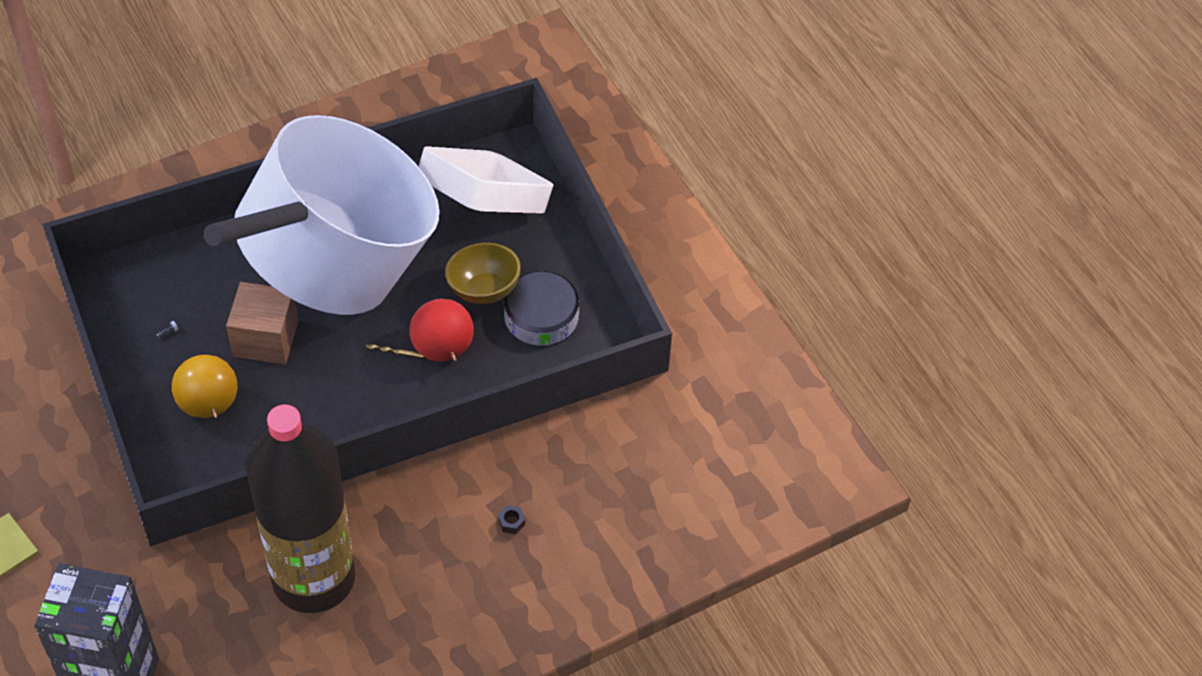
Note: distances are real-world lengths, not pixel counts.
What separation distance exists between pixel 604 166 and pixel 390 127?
0.264m

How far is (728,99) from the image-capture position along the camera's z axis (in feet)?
11.114

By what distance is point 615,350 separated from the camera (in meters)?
2.230

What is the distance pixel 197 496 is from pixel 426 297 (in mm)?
380

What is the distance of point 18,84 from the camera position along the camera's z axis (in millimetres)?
3363

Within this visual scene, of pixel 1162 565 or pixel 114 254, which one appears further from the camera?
pixel 1162 565

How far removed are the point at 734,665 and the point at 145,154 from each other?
4.178 ft

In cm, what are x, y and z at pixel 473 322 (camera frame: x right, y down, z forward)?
(-14.5, -1.8, 233.3)

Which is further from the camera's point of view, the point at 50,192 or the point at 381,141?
the point at 50,192

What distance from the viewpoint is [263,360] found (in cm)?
229.4

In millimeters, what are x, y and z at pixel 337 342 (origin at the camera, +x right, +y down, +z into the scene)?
(-298, 5, 2313)

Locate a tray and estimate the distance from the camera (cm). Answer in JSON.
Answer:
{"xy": [487, 167], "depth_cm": 243.9}

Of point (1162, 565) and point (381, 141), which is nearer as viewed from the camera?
point (381, 141)

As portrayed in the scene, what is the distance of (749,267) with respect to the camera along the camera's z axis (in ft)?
10.482

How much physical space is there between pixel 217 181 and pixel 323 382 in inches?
10.84

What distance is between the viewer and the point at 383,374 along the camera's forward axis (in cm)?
229.0

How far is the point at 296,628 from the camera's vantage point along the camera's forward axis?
2114mm

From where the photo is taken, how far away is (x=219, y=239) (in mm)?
2027
